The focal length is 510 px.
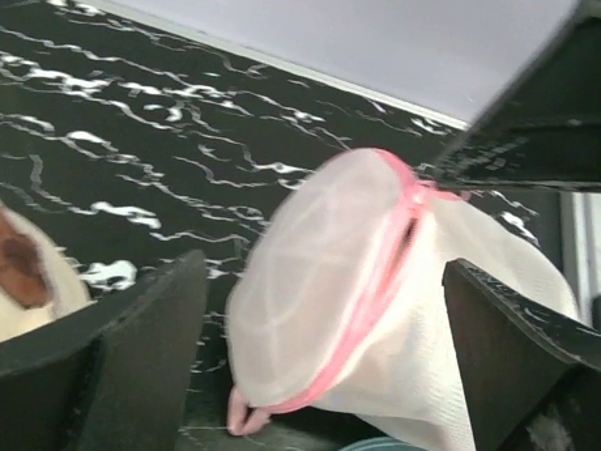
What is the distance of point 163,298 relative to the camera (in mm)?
116

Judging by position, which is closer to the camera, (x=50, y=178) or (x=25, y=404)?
(x=25, y=404)

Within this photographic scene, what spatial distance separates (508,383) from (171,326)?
75 millimetres

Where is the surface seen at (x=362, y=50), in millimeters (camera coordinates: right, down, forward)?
(68, -191, 544)

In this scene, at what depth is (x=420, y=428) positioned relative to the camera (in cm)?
25.9

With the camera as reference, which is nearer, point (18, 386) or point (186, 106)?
point (18, 386)

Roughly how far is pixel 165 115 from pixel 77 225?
128 millimetres

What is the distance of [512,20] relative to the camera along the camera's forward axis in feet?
1.561

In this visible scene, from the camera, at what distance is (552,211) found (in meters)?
0.507

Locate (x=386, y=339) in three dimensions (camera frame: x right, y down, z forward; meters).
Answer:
(0.039, 0.052, 0.234)

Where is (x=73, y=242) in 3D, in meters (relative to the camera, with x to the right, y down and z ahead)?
(-0.171, 0.013, 0.396)

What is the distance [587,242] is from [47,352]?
519mm

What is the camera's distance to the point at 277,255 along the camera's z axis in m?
0.277

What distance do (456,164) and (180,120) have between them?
1.065ft

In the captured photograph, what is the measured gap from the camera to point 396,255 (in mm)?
218

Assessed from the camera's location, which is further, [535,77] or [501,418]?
[535,77]

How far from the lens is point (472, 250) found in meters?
0.254

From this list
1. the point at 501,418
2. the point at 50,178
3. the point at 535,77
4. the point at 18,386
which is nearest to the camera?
the point at 18,386

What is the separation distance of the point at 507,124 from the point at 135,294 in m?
0.145

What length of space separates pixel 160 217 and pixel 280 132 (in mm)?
139

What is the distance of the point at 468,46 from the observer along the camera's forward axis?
51.2 centimetres

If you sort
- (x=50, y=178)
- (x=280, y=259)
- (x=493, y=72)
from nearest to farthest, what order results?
(x=280, y=259), (x=50, y=178), (x=493, y=72)

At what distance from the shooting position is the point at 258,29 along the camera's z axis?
540mm
